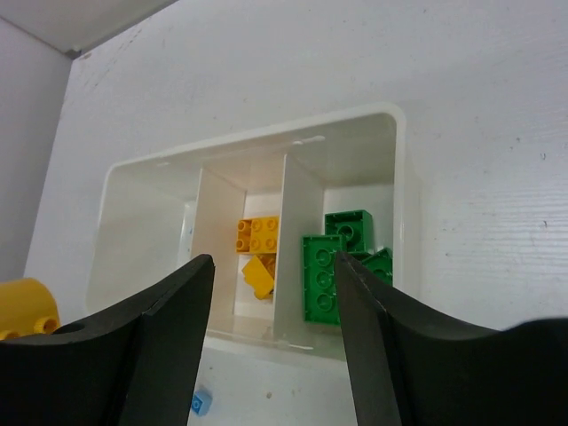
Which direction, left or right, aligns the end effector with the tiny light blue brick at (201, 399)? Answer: Left
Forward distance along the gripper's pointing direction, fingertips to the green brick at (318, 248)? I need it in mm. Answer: 63 mm
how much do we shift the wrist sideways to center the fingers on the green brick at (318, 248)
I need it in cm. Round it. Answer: Right 3 cm
